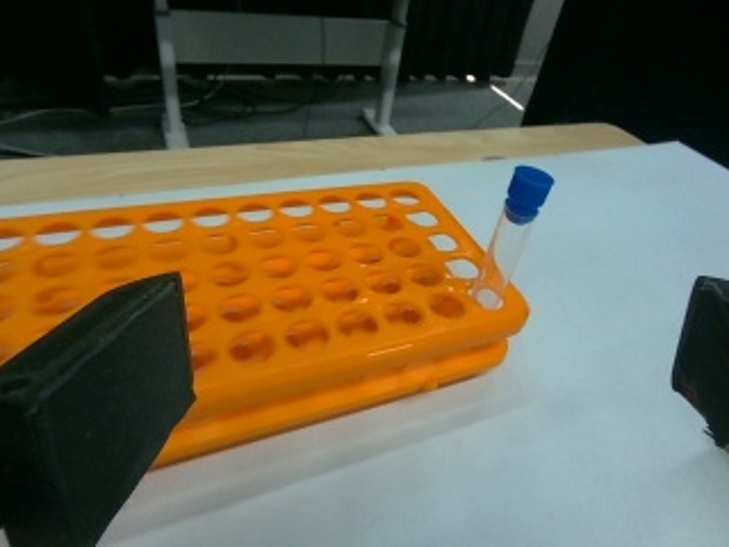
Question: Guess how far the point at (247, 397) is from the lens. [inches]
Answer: 7.4

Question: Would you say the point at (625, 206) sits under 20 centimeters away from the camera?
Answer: No.

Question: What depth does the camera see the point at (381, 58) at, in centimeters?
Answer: 177.7

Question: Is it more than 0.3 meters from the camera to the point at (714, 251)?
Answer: Yes.

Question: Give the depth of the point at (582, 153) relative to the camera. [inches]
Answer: 19.9

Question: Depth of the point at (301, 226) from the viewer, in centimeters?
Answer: 26.2

